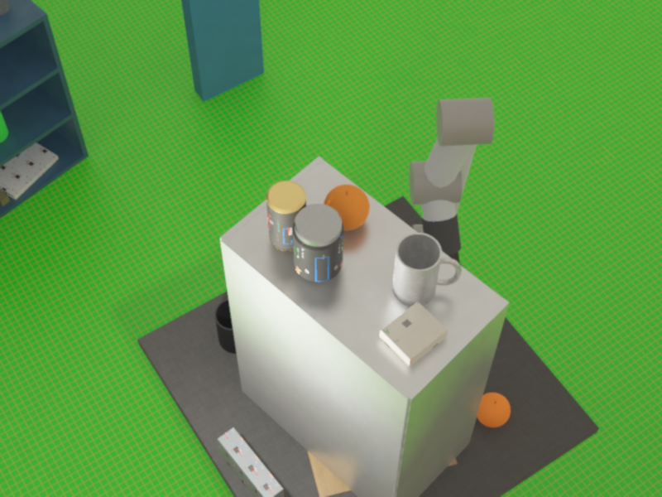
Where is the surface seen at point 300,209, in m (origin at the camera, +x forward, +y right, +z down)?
(1.790, -0.050, -0.063)

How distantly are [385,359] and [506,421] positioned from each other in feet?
2.137

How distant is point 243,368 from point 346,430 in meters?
0.325

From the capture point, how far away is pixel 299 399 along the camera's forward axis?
2137 mm

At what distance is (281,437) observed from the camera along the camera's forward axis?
2.336 meters

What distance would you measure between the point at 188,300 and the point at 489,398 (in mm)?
1434

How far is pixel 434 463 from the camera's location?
2.181 meters

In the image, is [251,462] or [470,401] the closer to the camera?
[470,401]

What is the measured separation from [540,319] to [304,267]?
1816 mm

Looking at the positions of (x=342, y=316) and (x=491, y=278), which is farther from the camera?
(x=491, y=278)

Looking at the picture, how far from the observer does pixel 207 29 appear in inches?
144.76

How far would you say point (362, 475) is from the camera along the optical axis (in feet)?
7.053

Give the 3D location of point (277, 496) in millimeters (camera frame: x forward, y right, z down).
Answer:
(2190, -107, 498)

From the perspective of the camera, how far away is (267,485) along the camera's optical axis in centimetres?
218.4

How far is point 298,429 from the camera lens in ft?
7.445

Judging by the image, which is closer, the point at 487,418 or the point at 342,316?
the point at 342,316

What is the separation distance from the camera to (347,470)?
2197mm

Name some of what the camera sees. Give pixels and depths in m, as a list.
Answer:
- mug (419,281): 1.751 m
- jar (318,243): 1.744 m
